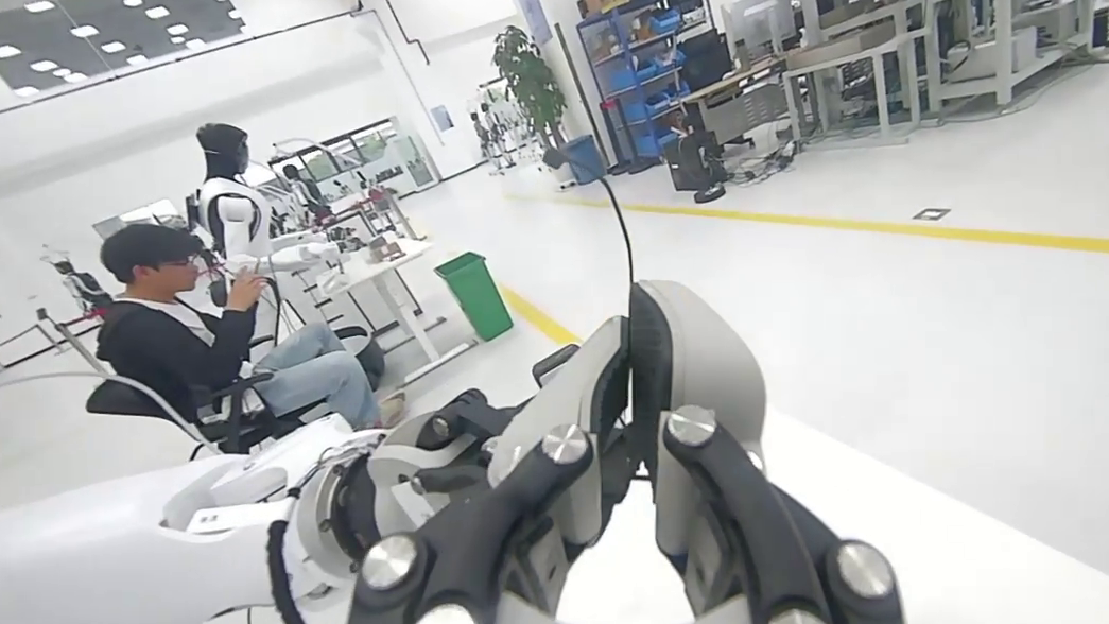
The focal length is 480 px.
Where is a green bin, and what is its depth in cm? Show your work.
Pixel: (475, 294)
Edge pixels: (455, 257), (504, 333)
Size in the image = √((504 - 455)² + (333 - 257)²) = 90 px
Real size ≈ 50.3 cm
Distance = focal length · real size / size in the image = 480 · 50.3 / 90 = 268.3 cm
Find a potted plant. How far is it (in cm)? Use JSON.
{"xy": [526, 75], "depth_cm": 506.9}
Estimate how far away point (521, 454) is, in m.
0.09
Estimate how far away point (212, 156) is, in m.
2.20
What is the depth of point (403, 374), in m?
2.68
